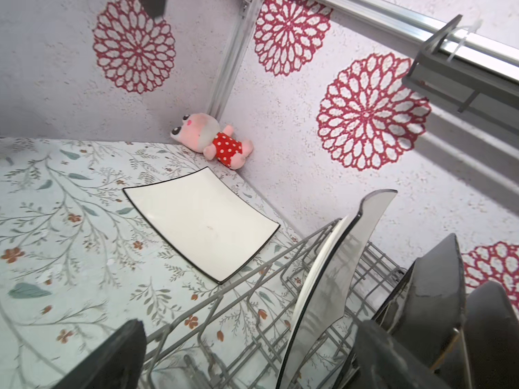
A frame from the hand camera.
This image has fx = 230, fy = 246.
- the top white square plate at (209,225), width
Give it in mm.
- The top white square plate at (209,225) measures 226 millimeters across.
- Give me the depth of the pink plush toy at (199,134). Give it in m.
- The estimated depth of the pink plush toy at (199,134) from the camera is 0.584 meters.
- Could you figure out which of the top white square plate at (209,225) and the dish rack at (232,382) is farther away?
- Of the top white square plate at (209,225) and the dish rack at (232,382), the more remote from the camera is the top white square plate.
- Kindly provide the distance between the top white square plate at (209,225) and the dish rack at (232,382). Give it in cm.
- Measured in 3D, the distance from the top white square plate at (209,225) to the dish rack at (232,382) is 23.5 centimeters.
